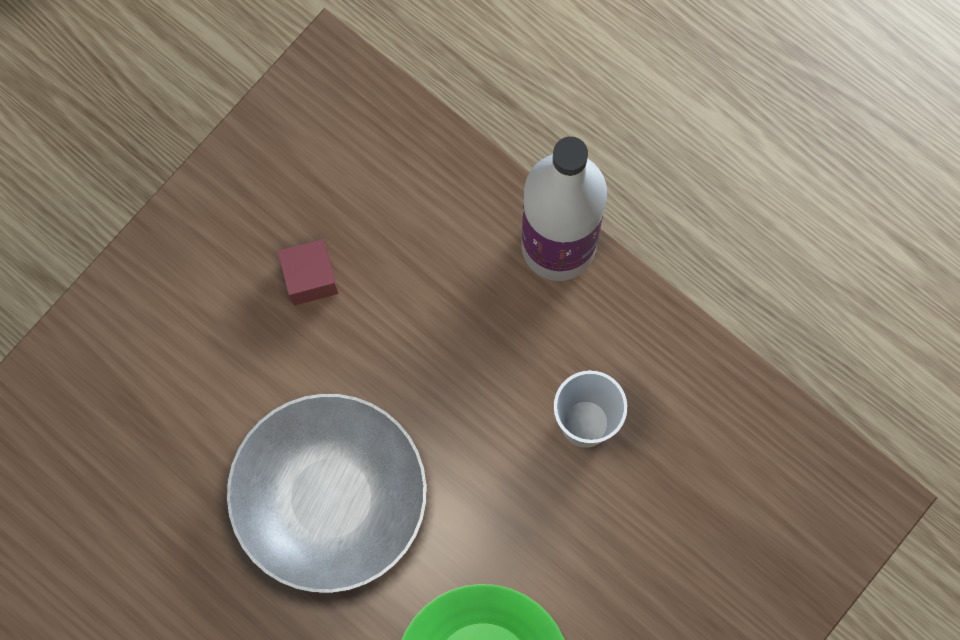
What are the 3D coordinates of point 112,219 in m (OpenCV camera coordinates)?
(-0.528, -0.144, 2.588)

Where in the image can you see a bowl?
(326,493)

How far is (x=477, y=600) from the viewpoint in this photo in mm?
1740

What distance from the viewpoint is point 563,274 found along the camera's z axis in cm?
179.7

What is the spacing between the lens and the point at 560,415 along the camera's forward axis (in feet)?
5.696

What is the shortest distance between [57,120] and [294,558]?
43.57 inches

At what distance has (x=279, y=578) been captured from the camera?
1.710 metres

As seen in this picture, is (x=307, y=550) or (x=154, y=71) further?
(x=154, y=71)

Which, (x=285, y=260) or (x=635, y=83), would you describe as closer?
(x=285, y=260)

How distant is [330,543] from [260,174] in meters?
0.387

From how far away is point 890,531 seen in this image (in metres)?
1.764

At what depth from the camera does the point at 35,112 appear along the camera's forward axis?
2625mm

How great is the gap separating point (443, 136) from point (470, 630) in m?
0.504

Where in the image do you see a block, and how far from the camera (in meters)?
[308,272], 1.779 meters

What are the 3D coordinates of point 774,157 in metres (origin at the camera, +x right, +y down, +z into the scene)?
(0.425, -0.235, 2.599)

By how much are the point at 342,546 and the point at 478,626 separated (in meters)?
0.154

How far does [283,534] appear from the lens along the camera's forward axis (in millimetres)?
1760

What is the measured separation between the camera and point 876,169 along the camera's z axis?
259.4 centimetres

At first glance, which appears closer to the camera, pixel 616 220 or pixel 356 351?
pixel 356 351
